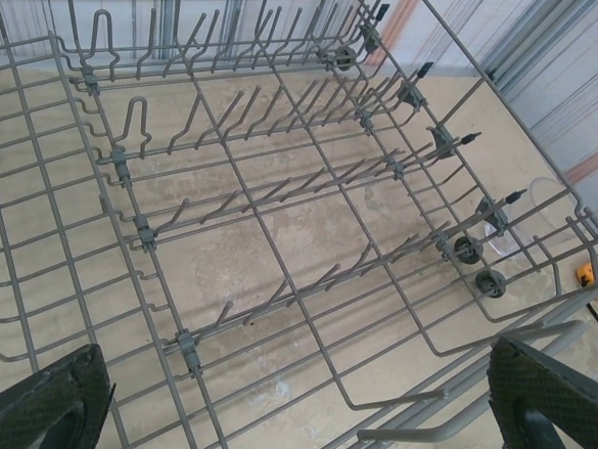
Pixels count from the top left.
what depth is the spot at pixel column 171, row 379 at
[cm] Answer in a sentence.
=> The spot at pixel column 171, row 379 has a depth from the camera of 27.3 centimeters.
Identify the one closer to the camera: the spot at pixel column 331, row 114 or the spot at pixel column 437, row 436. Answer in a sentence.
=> In the depth comparison of the spot at pixel column 331, row 114 and the spot at pixel column 437, row 436, the closer one is the spot at pixel column 437, row 436.
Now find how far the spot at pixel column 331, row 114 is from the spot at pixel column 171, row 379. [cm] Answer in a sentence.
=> Between the spot at pixel column 171, row 379 and the spot at pixel column 331, row 114, the distance is 37.4 centimeters.
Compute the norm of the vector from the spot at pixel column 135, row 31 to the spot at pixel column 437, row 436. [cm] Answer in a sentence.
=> The spot at pixel column 135, row 31 and the spot at pixel column 437, row 436 sit about 51.9 centimeters from each other.
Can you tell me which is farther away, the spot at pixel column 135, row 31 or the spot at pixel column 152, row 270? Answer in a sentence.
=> Given the spot at pixel column 135, row 31 and the spot at pixel column 152, row 270, the farther one from the lens is the spot at pixel column 135, row 31.
